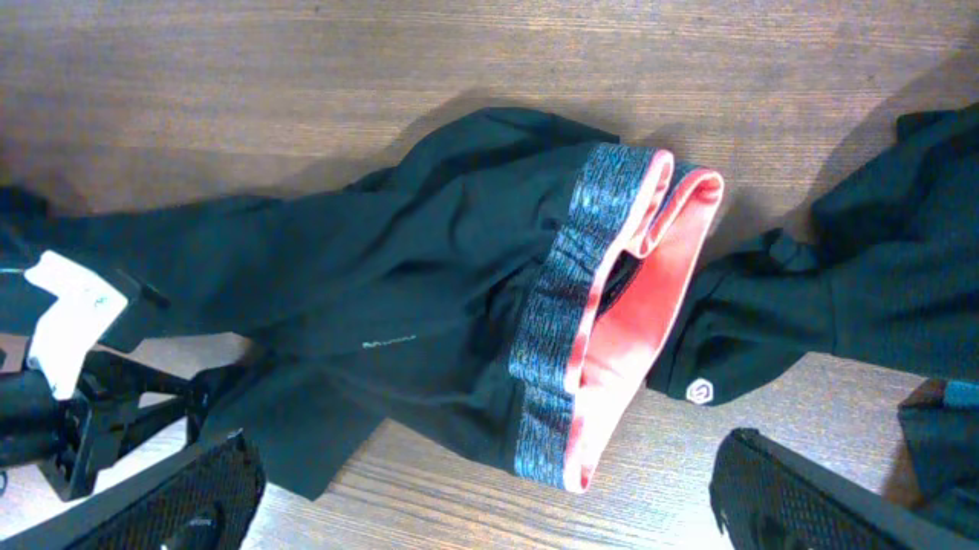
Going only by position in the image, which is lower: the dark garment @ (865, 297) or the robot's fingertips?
the robot's fingertips
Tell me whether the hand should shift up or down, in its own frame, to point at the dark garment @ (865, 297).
down
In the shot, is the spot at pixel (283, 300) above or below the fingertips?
above
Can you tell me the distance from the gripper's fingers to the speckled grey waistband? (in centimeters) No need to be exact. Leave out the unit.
22
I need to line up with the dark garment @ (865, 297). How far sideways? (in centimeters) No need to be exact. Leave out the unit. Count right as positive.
+22
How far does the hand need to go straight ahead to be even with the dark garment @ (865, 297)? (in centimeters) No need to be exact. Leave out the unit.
19
